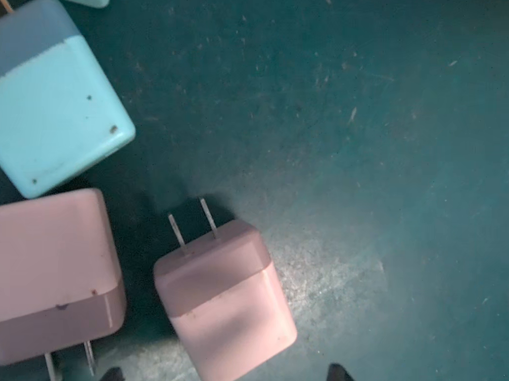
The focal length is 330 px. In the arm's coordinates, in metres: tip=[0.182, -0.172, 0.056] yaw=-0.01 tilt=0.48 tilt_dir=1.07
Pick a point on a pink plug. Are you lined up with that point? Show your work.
Pink plug: pixel (223, 301)
Going straight down, the gripper lands at: (213, 333)
Gap right in the picture ≈ 0.003 m
Gap up in the picture ≈ 0.010 m
Picture right, in the arm's axes = (cos(yaw), sin(yaw)) = (cos(-0.01), sin(-0.01)) = (1.000, -0.010)
Picture up, in the arm's axes = (-sin(yaw), cos(yaw)) = (0.010, 1.000)
Move = gap right · picture right + gap up · picture up = 0.003 · (1.000, -0.010) + 0.010 · (0.010, 1.000) = (0.003, 0.010) m
Target = tip + move = (0.182, -0.172) + (0.003, 0.010) = (0.185, -0.162) m
Length of the move = √(0.003² + 0.010²) = 0.010 m
Lined up (within 0.02 m)? 0.010 < 0.02, so yes
